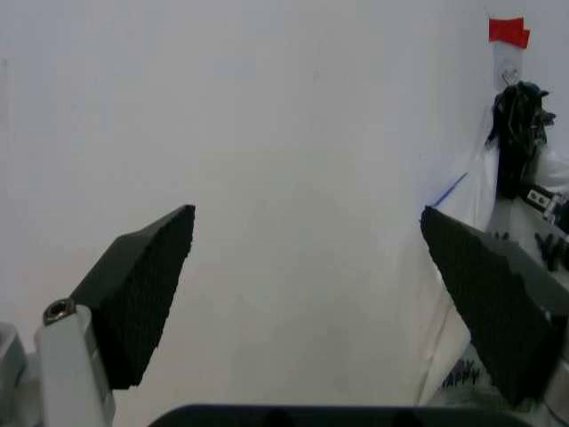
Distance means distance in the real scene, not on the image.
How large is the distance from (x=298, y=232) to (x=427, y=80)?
253 mm

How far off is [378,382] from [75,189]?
499mm

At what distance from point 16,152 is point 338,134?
46.3 cm

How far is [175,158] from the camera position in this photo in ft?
1.37

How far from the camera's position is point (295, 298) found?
43.3cm

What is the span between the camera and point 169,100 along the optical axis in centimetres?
41.4

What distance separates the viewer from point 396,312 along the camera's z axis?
1.438 ft

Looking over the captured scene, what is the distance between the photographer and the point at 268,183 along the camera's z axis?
42.4 centimetres

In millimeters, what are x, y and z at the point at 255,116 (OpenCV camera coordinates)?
(-41, -110, 419)

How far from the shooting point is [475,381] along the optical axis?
0.43 meters

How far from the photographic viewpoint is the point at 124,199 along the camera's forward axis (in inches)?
16.46

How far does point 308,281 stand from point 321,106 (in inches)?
7.64

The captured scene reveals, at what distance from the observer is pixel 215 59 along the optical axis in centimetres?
41.3

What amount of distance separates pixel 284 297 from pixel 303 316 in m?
0.04

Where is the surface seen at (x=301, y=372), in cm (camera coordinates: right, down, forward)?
(2.7, 17.6, 43.9)

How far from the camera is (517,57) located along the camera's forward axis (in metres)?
0.43

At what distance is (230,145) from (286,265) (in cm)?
15.5

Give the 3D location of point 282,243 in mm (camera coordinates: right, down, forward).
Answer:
(-3, 29, 429)
